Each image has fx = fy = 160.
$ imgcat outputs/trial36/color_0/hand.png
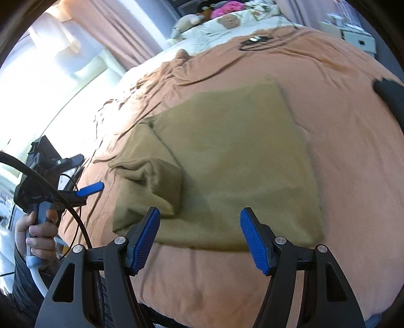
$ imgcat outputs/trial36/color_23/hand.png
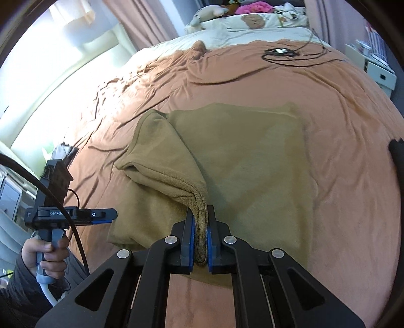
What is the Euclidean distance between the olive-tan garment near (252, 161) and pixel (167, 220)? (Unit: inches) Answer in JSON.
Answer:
{"answer_in": 6}
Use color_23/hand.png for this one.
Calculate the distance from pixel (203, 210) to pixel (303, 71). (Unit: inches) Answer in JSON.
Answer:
{"answer_in": 20}
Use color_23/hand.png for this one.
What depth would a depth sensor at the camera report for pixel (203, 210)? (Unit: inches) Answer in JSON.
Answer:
{"answer_in": 4}
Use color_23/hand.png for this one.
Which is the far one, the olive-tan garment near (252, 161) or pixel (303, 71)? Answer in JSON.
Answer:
{"answer": "pixel (303, 71)"}
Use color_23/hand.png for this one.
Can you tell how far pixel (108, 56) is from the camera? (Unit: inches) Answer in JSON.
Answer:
{"answer_in": 42}
